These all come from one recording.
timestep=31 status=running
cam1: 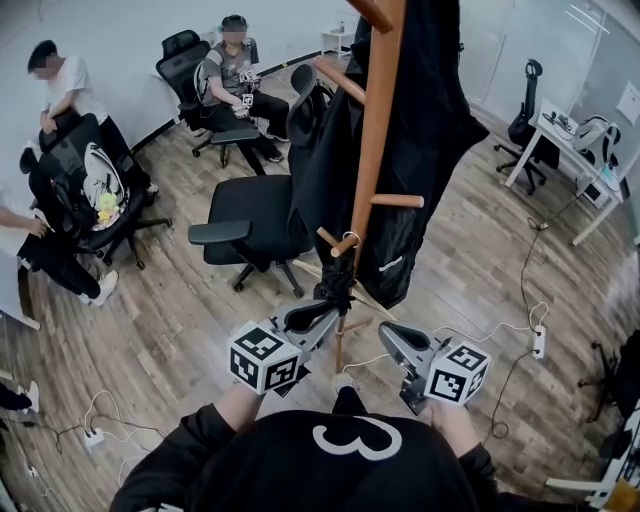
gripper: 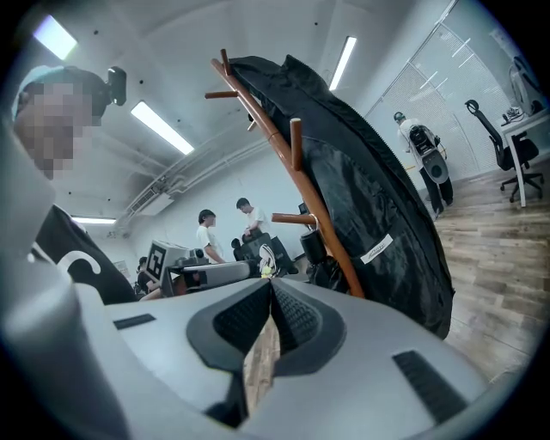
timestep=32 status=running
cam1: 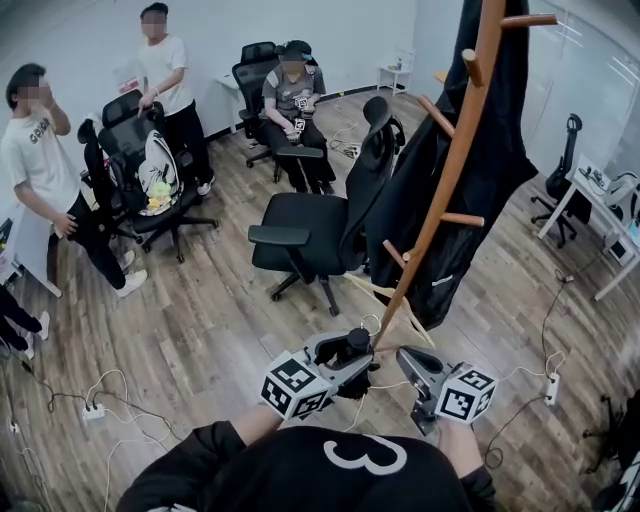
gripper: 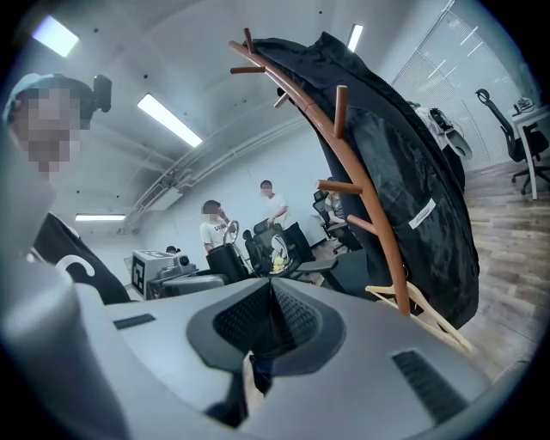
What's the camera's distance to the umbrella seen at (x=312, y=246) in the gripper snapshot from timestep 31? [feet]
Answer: Approx. 0.8 feet
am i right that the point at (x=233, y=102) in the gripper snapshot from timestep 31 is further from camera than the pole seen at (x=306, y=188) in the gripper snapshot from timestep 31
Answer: Yes
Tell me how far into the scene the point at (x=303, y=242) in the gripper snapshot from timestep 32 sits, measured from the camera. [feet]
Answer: Approx. 7.0 feet
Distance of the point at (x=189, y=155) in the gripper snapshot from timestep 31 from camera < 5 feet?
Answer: No
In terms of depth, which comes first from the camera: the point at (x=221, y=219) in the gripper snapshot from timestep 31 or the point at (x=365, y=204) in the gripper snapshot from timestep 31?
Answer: The point at (x=365, y=204) in the gripper snapshot from timestep 31
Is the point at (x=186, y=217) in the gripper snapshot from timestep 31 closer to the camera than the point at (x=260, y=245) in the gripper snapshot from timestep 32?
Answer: No
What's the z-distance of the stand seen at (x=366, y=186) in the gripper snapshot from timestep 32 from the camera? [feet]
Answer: Approx. 0.7 feet
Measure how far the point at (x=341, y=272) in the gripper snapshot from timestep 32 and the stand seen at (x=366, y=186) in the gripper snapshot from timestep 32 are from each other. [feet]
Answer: Approx. 2.8 feet
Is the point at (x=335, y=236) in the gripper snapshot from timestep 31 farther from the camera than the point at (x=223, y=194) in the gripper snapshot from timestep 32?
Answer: No
